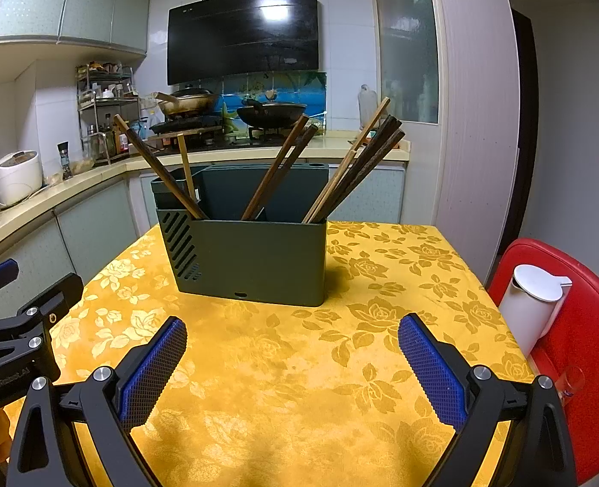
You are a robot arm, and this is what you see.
For the log: distance between the spot at pixel [236, 277] and the spot at pixel [126, 337]? Use inches. Format: JSON
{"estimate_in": 7}
What's the distance to the spot at pixel [479, 137] from the camera position? Use inches. Format: JSON
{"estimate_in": 24}
Need depth of the spot at pixel [126, 337] from the camera. Use inches. Format: JSON
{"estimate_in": 10}
What's the camera depth reading for the spot at pixel [324, 318]? Use inches. Format: JSON
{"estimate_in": 12}
Is it the case that the spot at pixel [319, 395] is closer to the camera than the spot at pixel [271, 180]? Format: JSON
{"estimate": true}
Find the distance between the spot at pixel [236, 277] and the camera. Use inches. Format: JSON
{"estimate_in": 13}
Depth reading at the spot at pixel [311, 101]? Use inches. Format: JSON
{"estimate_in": 53}
